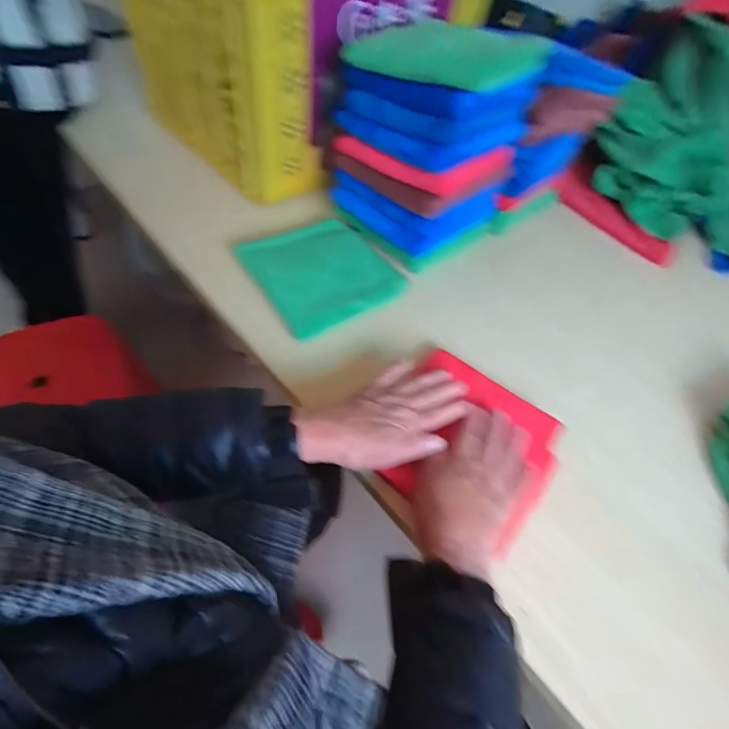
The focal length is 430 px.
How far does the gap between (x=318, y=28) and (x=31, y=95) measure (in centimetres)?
61.1

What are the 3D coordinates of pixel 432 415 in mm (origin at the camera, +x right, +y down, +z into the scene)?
(67, 51, 433)

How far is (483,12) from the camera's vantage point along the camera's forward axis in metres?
0.756

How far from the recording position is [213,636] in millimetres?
211

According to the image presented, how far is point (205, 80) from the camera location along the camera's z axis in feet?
2.181

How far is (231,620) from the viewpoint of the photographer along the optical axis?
217 mm

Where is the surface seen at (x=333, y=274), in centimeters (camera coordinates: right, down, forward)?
(-4.3, -12.2, 58.7)

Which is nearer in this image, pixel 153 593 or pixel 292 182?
pixel 153 593

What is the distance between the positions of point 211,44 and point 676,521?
2.644ft

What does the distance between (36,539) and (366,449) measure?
0.257m

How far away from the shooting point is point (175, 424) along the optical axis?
368mm

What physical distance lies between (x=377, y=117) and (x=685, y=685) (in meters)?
0.695

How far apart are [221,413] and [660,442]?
0.493 m

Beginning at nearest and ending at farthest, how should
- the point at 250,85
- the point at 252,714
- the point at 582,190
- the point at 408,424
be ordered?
the point at 252,714 → the point at 408,424 → the point at 250,85 → the point at 582,190

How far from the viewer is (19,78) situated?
0.763 metres

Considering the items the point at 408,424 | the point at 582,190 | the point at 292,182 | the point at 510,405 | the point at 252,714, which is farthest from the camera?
the point at 582,190

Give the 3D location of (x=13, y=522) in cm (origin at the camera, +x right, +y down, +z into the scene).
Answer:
(-14.7, 6.6, 17.4)

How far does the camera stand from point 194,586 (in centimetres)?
20.2

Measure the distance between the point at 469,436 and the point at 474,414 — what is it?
3.0cm

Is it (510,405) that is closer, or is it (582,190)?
(510,405)

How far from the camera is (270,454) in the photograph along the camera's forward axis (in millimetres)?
378

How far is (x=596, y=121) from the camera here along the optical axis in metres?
0.654

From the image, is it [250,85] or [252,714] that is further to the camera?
[250,85]
